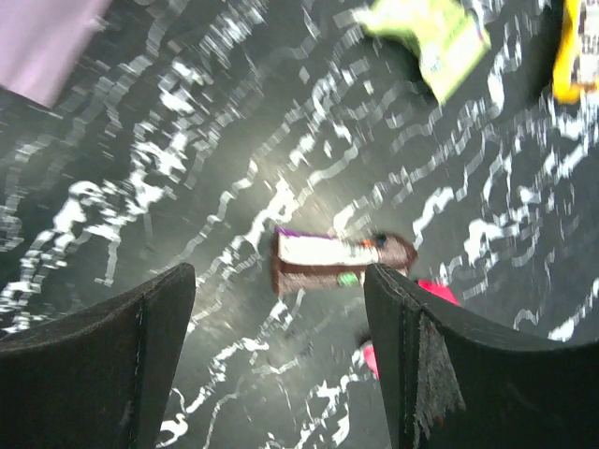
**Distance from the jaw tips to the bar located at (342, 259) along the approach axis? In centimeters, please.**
Roughly 9.0 centimeters ahead of the tips.

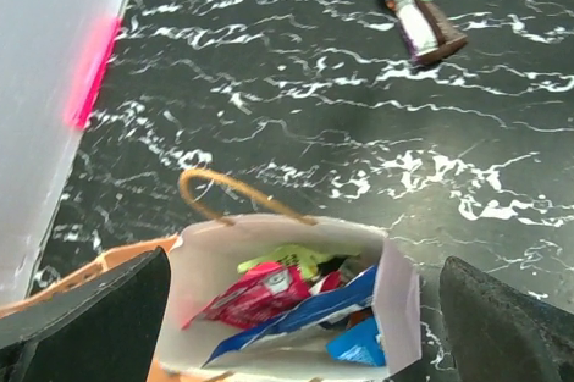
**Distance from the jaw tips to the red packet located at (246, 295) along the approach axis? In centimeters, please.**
Roughly 8.8 centimeters ahead of the tips.

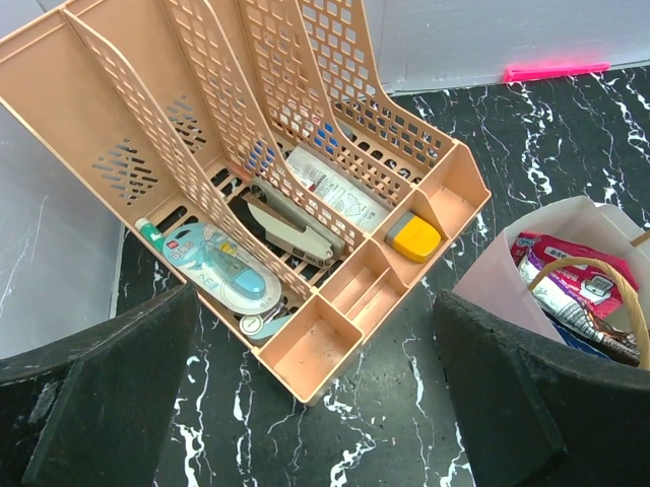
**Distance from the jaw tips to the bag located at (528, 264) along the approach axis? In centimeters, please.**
Roughly 10.9 centimeters ahead of the tips.

